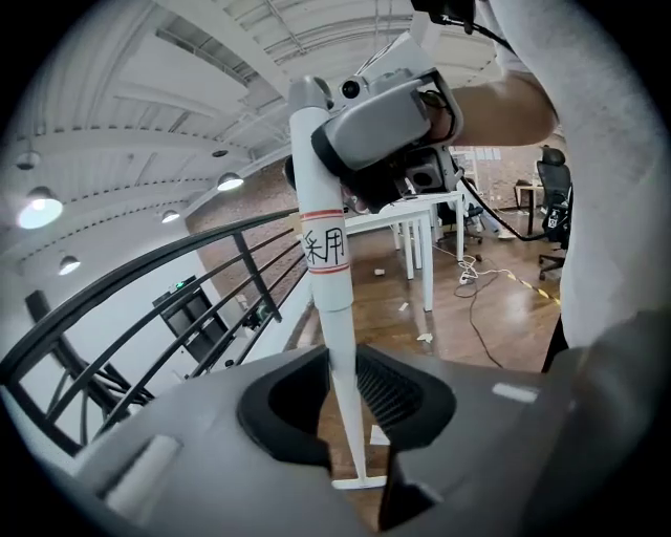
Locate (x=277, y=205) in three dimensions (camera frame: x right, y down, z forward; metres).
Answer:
(-1.685, -1.654, 4.038)

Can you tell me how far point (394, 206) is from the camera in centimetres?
108.9

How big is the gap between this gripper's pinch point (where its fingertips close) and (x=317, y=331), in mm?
1286

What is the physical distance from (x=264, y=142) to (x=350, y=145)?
16.317ft

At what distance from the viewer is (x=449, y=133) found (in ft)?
0.335

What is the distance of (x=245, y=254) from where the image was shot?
1.094 metres

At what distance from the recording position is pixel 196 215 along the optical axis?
14.961 ft

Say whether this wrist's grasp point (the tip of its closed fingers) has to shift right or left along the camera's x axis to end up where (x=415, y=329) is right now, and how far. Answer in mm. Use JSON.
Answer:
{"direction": "right", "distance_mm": 532}

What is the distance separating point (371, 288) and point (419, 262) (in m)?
0.657

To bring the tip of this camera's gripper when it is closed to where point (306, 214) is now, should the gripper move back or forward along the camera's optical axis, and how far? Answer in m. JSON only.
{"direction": "back", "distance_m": 0.027}

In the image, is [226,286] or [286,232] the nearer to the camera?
[286,232]

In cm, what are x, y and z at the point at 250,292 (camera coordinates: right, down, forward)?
(-337.3, 102.2, 553.4)

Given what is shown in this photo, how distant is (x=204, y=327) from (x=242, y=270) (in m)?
3.063

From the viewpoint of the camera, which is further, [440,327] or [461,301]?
[461,301]

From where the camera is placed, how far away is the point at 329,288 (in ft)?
0.327

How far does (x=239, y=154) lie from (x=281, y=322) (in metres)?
4.165

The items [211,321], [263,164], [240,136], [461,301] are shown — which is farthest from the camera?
[211,321]

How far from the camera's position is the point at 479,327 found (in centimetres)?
81.9

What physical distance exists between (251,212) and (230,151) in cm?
179.9

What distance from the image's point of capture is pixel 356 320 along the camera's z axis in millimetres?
1277

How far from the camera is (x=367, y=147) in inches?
2.69

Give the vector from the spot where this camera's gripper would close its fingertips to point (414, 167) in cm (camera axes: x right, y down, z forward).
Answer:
(6.6, -15.0, 2.3)

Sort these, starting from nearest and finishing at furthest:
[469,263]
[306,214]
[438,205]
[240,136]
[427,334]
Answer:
[306,214]
[427,334]
[469,263]
[438,205]
[240,136]

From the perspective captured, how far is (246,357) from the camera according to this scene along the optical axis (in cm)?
98.9

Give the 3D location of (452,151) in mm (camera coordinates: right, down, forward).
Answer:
(2379, -2389, 2474)

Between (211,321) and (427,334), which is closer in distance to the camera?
(427,334)

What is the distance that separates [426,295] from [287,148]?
13.995 ft
